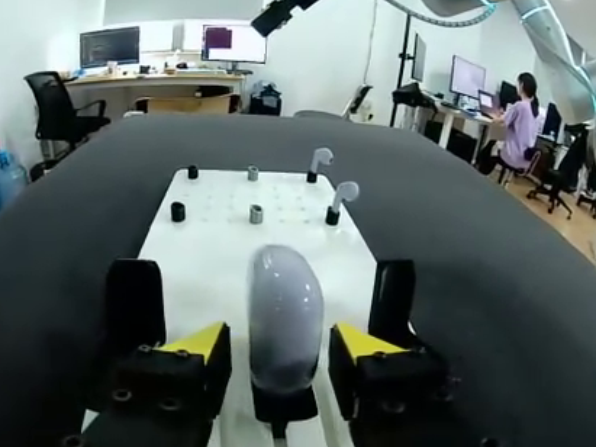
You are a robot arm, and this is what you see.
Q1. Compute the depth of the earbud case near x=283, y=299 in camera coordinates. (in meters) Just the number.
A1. 0.09

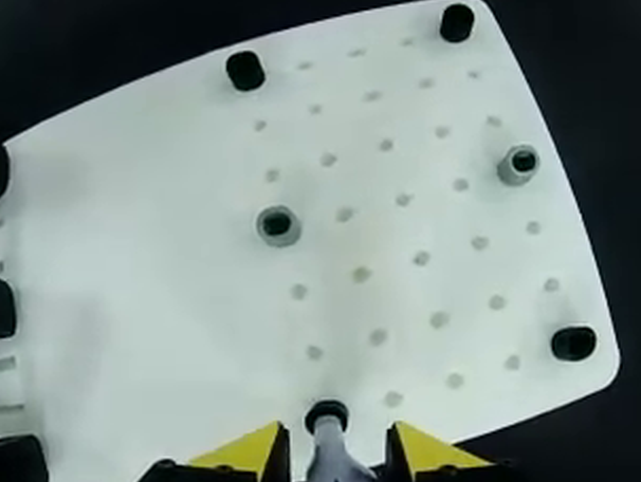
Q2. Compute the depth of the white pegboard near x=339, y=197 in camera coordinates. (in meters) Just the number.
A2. 0.14

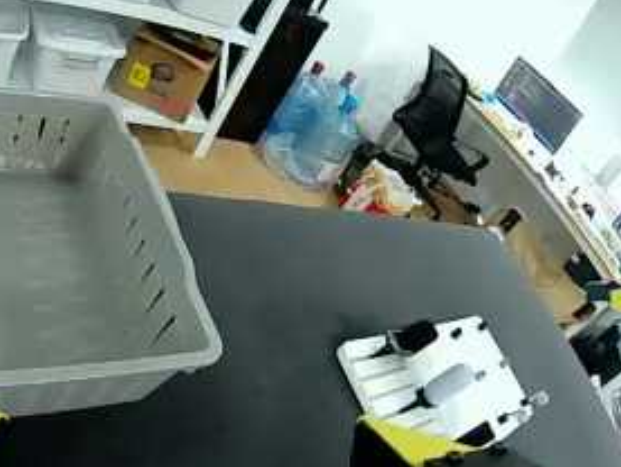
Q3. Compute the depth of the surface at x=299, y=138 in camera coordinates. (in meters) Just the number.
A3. 2.23

